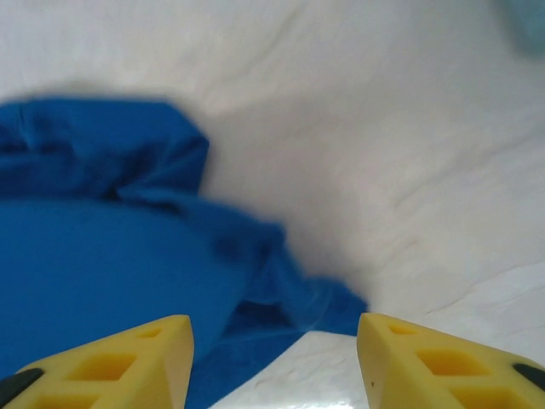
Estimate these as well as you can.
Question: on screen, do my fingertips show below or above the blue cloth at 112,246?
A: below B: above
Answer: A

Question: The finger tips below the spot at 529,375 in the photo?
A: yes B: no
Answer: B

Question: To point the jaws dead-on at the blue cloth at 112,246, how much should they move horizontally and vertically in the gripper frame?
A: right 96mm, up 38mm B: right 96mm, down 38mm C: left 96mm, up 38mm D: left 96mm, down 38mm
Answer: D

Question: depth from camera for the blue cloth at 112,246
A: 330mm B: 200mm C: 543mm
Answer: B

